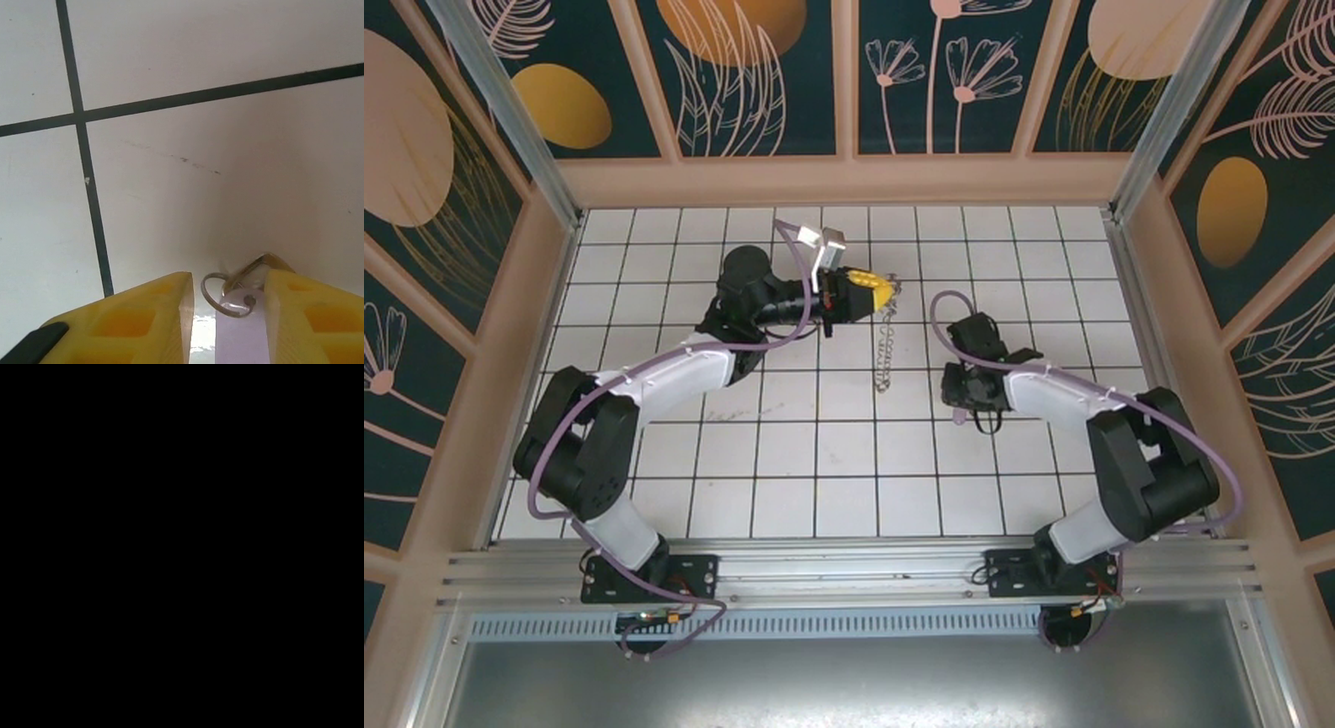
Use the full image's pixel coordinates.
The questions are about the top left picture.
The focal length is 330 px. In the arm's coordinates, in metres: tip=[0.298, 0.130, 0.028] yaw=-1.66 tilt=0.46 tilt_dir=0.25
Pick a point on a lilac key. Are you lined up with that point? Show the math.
Lilac key: at (240, 339)
Where the gripper would land: (237, 266)
Error right in the picture ≈ 0.000 m
Error up in the picture ≈ -0.026 m
Picture right, in the arm's axes = (cos(yaw), sin(yaw)) = (cos(-1.66), sin(-1.66)) = (-0.089, -0.996)
Picture up, in the arm's axes = (-sin(yaw), cos(yaw)) = (0.996, -0.089)
Move = error right × picture right + error up × picture up = 0.000 × (-0.089, -0.996) + (-0.026) × (0.996, -0.089) = (-0.026, 0.002) m
Goal = tip + move = (0.298, 0.130) + (-0.026, 0.002) = (0.272, 0.132) m
Length of the move = √((-0.026)² + 0.002²) = 0.026 m
Lined up (within 0.02 m)? 0.026 ≥ 0.02, so no
